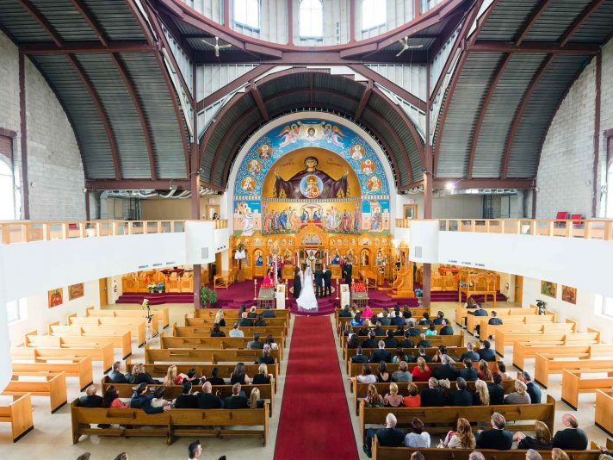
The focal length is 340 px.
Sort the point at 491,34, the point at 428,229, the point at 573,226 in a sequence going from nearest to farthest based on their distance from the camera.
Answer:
the point at 573,226 → the point at 491,34 → the point at 428,229

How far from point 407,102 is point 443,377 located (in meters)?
14.3

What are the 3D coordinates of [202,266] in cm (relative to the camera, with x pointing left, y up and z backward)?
(643, -227, -2116)

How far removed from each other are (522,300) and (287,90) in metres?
18.5

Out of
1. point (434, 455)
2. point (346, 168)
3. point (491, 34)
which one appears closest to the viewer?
point (434, 455)

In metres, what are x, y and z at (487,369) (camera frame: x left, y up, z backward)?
(-4.54, -3.48, -8.44)

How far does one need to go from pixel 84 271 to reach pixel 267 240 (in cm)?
1304

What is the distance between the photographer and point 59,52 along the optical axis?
13747 millimetres

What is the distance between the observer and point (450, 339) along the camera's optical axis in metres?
11.6

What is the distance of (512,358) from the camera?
1177 centimetres

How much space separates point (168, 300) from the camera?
20.7 metres

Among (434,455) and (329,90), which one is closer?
(434,455)

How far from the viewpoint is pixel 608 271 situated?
9494mm

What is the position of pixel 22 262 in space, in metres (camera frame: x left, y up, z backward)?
(8.24, -0.94, -9.99)

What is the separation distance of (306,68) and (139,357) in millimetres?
15536

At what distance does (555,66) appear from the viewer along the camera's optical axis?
15047 mm

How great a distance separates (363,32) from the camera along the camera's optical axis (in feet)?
57.4

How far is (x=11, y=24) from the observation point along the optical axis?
42.3 feet

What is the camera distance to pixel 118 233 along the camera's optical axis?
14.0 meters

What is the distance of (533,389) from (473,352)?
1.97 meters

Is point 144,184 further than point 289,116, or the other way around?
point 289,116

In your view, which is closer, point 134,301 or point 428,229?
point 428,229

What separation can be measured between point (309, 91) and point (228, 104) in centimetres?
556
